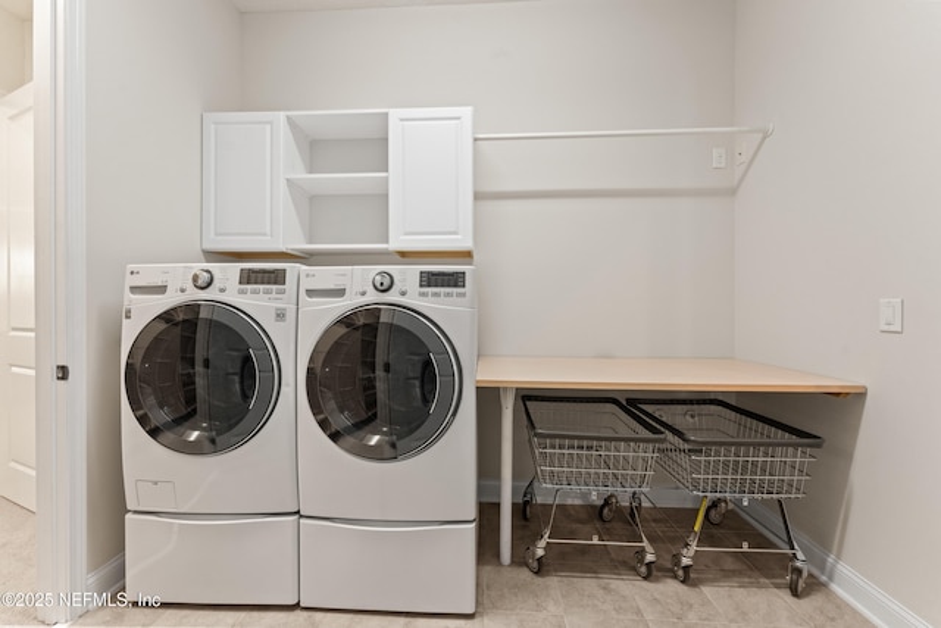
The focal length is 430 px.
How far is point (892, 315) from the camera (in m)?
1.441
